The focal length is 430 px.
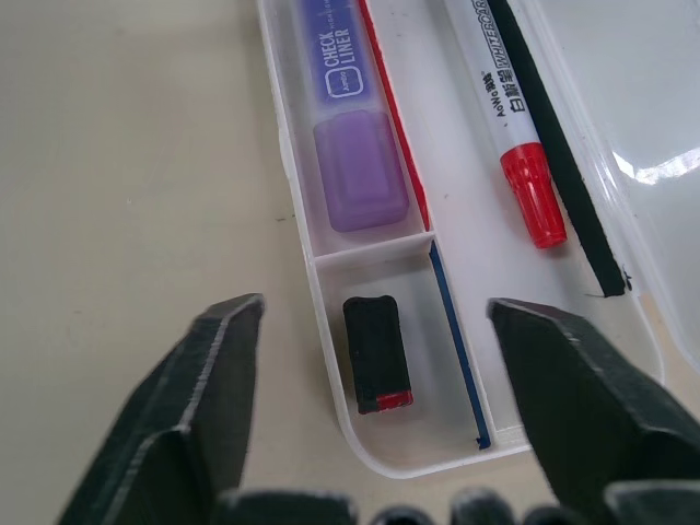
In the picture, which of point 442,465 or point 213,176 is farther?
point 213,176

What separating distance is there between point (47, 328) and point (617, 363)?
0.152 metres

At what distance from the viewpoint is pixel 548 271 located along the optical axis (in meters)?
0.133

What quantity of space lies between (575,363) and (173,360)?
2.58 inches

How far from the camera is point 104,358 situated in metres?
0.131

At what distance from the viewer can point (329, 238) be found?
0.459 ft

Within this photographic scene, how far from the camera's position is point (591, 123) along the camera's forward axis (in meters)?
0.138

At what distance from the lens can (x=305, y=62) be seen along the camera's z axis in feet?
0.522

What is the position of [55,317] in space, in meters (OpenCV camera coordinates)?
(-0.092, 0.017, 0.135)

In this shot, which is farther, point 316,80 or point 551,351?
point 316,80

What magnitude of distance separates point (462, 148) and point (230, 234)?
0.084 meters

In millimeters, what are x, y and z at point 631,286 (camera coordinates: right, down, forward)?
(81, 6, 122)

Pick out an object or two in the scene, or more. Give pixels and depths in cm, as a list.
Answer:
- red marker [515,121]: 13.6 cm

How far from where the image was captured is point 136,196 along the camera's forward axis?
14.6 centimetres

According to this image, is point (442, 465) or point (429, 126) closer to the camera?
point (442, 465)

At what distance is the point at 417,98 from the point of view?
6.08 inches

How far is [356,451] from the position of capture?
0.120 meters

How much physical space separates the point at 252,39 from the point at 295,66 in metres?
0.022
